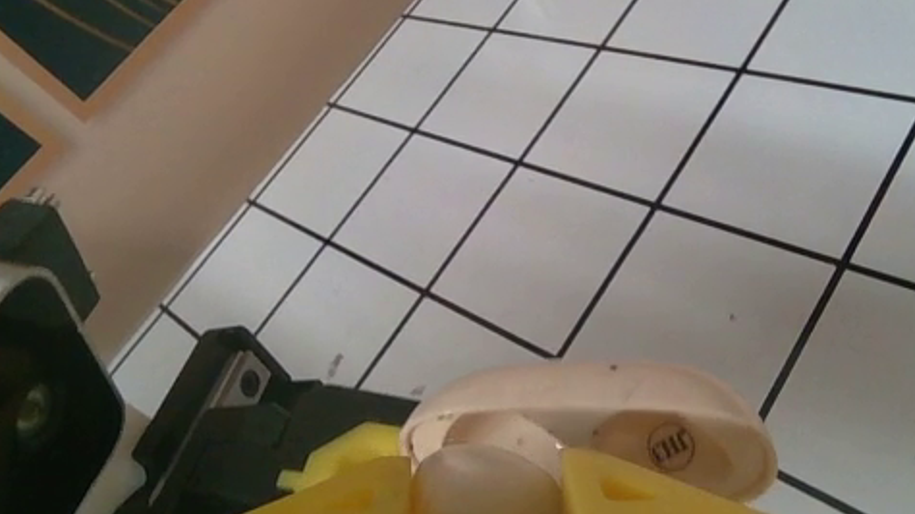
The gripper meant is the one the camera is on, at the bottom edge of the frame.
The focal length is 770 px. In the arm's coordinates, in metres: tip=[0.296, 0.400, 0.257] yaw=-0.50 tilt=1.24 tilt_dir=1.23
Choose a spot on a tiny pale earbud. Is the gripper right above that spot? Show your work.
Tiny pale earbud: at (489, 507)
Where the gripper would land: (485, 498)
Error right in the image ≈ 0.004 m
Error up in the image ≈ -0.006 m
Image right, in the arm's axes = (cos(yaw), sin(yaw)) = (cos(-0.50), sin(-0.50)) = (0.878, -0.479)
Image up, in the arm's axes = (-sin(yaw), cos(yaw)) = (0.479, 0.878)
Move = error right · image right + error up · image up = 0.004 · (0.878, -0.479) + (-0.006) · (0.479, 0.878) = (0.001, -0.007) m
New position = tip + move = (0.296, 0.400) + (0.001, -0.007) = (0.297, 0.393) m
Length of the move = √(0.001² + (-0.007)²) = 0.007 m
Lined up (within 0.02 m)? 0.007 < 0.02, so yes
